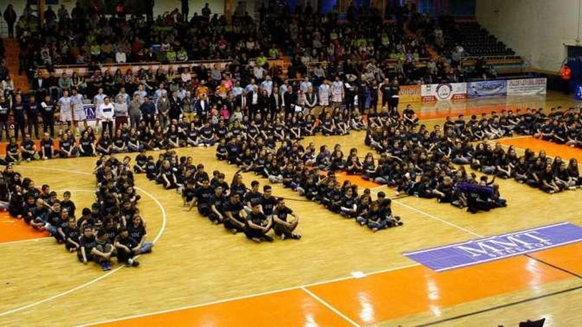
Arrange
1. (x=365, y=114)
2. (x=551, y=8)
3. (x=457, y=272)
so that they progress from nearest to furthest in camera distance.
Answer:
(x=457, y=272) < (x=365, y=114) < (x=551, y=8)

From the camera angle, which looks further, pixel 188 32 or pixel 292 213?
pixel 188 32

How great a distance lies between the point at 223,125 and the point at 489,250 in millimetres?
15938

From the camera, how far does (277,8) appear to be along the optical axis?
4866 cm

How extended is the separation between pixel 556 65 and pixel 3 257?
135 ft

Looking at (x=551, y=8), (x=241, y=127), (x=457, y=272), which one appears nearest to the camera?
(x=457, y=272)

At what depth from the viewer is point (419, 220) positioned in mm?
22422

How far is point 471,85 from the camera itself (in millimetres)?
46719

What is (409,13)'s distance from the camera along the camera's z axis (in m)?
53.5

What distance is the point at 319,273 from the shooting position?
59.6ft

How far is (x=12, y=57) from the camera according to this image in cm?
4072

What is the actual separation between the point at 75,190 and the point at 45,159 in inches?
196

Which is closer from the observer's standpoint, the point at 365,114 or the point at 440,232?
the point at 440,232

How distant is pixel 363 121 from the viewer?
37.1 meters

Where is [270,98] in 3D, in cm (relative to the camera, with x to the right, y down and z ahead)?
(-94, -306, 3631)

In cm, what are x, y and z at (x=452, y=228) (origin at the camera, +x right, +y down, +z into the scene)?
(451, 181, 2166)

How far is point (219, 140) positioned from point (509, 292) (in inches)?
650

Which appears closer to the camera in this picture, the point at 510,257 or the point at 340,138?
the point at 510,257

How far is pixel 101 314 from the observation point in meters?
15.8

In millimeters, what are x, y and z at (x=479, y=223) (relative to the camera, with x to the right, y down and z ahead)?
(5358, 1714, 22094)

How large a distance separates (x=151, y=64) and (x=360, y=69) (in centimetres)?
1161

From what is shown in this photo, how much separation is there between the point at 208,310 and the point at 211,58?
26877mm

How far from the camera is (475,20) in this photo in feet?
187
